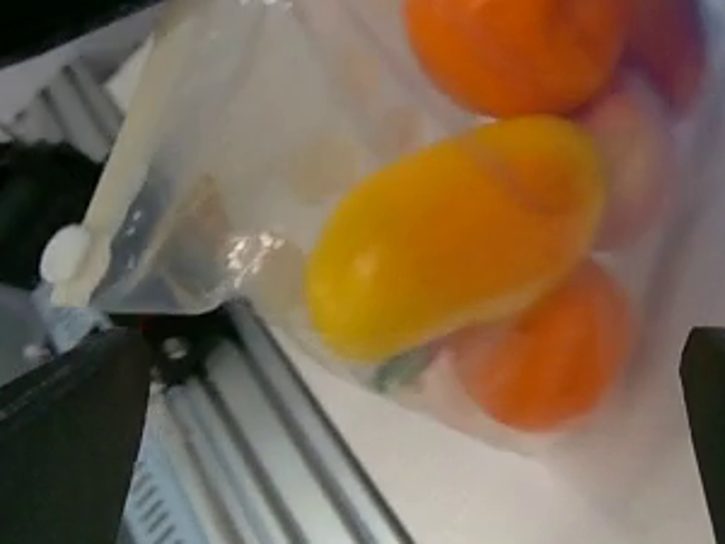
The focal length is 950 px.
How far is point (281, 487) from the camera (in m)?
0.499
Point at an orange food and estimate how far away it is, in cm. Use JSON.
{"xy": [520, 10], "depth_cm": 30.7}
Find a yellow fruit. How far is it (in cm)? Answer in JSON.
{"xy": [467, 228], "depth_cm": 29.8}
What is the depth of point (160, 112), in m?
0.258
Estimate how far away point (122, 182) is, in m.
0.260
